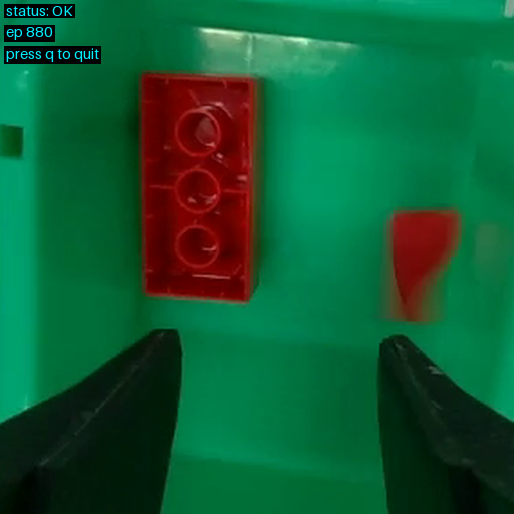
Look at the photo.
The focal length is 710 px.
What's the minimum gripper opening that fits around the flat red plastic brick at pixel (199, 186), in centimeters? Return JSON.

{"estimate_cm": 3.2}

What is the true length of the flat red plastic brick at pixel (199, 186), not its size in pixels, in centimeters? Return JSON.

{"estimate_cm": 6.3}

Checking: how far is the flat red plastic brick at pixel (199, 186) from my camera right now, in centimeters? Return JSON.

{"estimate_cm": 19.9}

